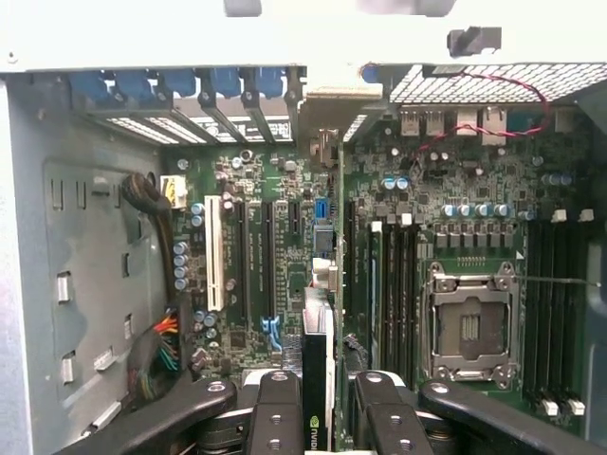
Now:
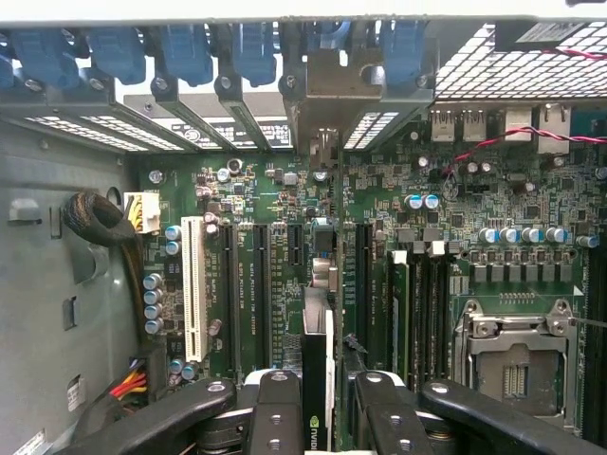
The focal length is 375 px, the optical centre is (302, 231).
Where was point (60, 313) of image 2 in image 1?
[119, 264]
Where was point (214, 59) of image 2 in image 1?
[241, 79]
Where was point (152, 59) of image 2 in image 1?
[199, 79]
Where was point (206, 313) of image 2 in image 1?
[223, 274]
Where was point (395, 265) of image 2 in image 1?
[373, 233]
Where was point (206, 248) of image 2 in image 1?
[223, 221]
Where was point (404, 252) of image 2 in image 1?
[380, 222]
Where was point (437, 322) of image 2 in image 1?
[408, 280]
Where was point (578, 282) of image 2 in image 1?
[519, 248]
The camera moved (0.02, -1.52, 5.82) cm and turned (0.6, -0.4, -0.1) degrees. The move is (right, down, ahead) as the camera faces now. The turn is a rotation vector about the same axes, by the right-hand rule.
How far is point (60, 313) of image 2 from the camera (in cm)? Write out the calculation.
Same point in image 1: (119, 264)
Lens distortion: small
Without the rotation = (119, 264) rotated by (-0.6, 0.4, 0.1) degrees = (122, 268)
Shift in x = 122 - 60 = 62 px
Pixels from centre = 122 - 302 = -180 px
Depth = (focal length * move right - pixels from centre * move ahead) / shift = (375 * 0.02 - (-180) * 5.82) / 62 = (7.5 - (-1047.6)) / 62 = 1055.1 / 62 = 17.0 cm
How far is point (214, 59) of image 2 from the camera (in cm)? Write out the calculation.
Same point in image 1: (241, 79)
Lens distortion: small
Without the rotation = (241, 79) rotated by (-0.6, 0.4, 0.1) degrees = (244, 84)
Shift in x = 244 - 214 = 30 px
Pixels from centre = 244 - 302 = -58 px
Depth = (focal length * move right - pixels from centre * move ahead) / shift = (375 * 0.02 - (-58) * 5.82) / 30 = (7.5 - (-337.56)) / 30 = 345.06 / 30 = 11.5 cm
